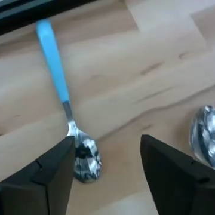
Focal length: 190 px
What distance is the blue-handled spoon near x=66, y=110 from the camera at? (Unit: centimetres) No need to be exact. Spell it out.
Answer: Seventeen centimetres
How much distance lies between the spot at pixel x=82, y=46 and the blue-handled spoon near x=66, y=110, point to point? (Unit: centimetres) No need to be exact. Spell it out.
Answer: Seven centimetres
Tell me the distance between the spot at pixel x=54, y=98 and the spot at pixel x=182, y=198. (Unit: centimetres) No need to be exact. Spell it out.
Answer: Thirteen centimetres
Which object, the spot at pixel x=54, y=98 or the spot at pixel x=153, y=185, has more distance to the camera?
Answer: The spot at pixel x=54, y=98
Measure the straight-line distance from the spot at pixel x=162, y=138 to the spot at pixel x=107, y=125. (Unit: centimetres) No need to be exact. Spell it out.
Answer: Five centimetres
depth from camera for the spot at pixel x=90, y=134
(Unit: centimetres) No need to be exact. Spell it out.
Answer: Seventeen centimetres
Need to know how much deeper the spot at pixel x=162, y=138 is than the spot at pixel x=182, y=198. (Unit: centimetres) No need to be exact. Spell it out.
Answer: Ten centimetres
